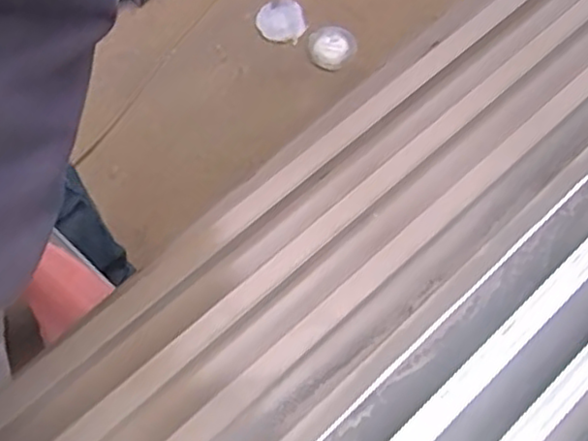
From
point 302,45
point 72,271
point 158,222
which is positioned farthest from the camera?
point 302,45

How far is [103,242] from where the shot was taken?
1.09m

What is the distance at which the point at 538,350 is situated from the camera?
0.53 m

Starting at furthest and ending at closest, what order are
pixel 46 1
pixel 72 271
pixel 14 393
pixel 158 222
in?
pixel 158 222, pixel 72 271, pixel 14 393, pixel 46 1

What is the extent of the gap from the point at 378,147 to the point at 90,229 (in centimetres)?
57.4

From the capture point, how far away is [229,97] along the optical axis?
146.8 centimetres

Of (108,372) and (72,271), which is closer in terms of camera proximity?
(108,372)

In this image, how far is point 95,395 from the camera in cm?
52.0

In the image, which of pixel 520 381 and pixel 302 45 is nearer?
pixel 520 381

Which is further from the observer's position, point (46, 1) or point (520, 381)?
point (520, 381)

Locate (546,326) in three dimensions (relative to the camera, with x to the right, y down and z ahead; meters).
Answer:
(0.192, 0.079, 0.529)

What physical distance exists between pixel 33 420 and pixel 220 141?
0.96 meters

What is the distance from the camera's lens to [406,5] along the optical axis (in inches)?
60.69

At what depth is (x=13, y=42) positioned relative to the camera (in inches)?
12.67

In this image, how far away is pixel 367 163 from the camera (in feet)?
2.01

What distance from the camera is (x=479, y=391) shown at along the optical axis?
0.52 m

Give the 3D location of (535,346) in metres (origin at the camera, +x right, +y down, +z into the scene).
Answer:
(0.182, 0.094, 0.529)

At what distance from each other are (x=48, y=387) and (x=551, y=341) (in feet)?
1.22

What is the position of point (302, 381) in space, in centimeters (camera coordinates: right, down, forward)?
(0.7, 11.9, 53.4)

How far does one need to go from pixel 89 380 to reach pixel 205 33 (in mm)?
1129

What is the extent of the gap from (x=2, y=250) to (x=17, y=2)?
12.6cm

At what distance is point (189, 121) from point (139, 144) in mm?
114

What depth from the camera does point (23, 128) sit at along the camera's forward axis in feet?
1.14
